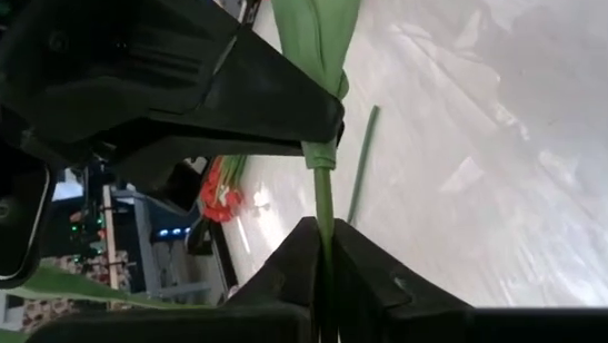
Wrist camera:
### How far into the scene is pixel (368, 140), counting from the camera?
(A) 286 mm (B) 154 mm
A

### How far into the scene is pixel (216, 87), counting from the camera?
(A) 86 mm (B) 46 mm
A

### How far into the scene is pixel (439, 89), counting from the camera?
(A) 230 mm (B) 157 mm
A

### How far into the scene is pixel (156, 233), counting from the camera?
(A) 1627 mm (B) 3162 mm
B

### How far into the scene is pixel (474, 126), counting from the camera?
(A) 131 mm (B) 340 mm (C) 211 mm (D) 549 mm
C

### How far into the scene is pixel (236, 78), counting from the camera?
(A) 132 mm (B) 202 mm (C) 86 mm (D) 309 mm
C

